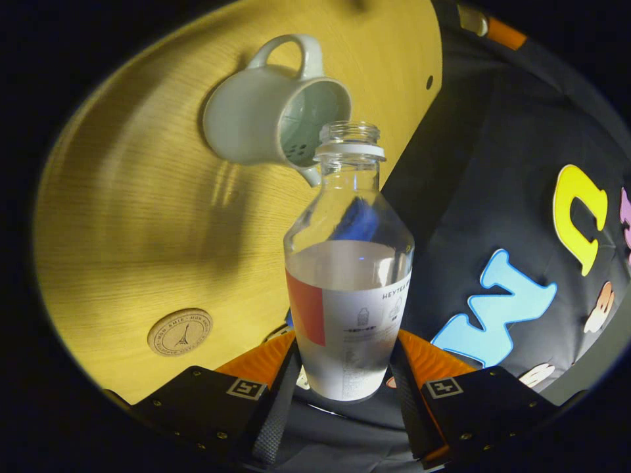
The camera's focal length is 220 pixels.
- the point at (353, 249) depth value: 7.2 centimetres.
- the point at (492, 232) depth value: 37.1 centimetres.
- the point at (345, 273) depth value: 7.2 centimetres.
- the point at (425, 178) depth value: 45.0 centimetres.
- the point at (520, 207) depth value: 33.2 centimetres.
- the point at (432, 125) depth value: 43.7 centimetres.
